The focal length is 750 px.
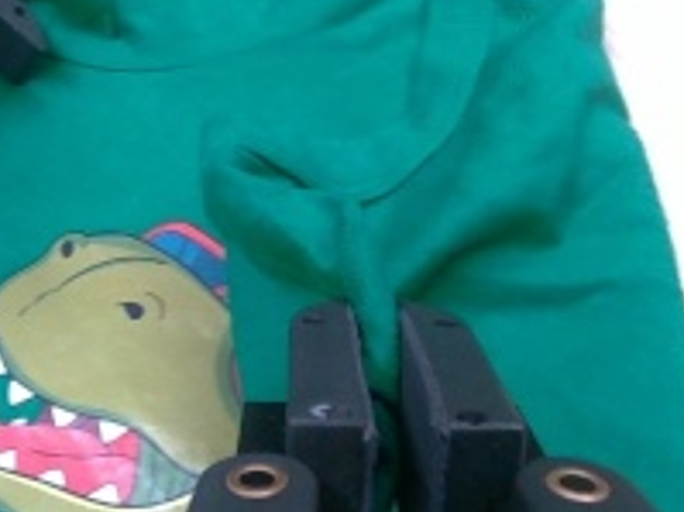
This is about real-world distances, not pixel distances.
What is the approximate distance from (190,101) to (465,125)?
74 millimetres

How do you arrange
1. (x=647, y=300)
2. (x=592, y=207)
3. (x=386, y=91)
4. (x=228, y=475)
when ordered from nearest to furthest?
1. (x=228, y=475)
2. (x=647, y=300)
3. (x=592, y=207)
4. (x=386, y=91)

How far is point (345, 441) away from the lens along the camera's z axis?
7.4 cm

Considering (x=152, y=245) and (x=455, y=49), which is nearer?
(x=152, y=245)

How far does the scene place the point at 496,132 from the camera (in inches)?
7.18

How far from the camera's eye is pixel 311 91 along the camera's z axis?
20.7cm

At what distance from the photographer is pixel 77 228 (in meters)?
0.18

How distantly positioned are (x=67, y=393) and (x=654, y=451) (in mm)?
115

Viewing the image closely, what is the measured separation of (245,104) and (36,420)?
9.9 cm

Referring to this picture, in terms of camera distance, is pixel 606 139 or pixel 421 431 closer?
pixel 421 431

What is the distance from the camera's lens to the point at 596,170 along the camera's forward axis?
6.85 inches

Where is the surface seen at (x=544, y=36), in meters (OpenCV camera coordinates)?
(0.051, -0.056, 0.197)

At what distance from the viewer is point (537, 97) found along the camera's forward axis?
0.18m

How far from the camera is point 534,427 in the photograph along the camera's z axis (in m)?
0.14

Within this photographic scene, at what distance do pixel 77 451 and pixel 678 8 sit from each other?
0.678 feet

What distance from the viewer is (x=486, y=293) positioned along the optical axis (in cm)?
16.4

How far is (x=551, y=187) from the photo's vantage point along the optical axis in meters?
0.17

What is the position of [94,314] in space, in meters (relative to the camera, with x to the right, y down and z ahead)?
(-0.057, 0.013, 0.168)

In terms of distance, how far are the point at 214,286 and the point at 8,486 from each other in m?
0.06

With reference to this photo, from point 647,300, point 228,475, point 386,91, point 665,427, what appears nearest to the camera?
point 228,475

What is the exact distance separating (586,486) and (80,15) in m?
0.20

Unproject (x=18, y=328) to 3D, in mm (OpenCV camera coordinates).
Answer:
(-74, 16, 166)

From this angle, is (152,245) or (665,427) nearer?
(665,427)
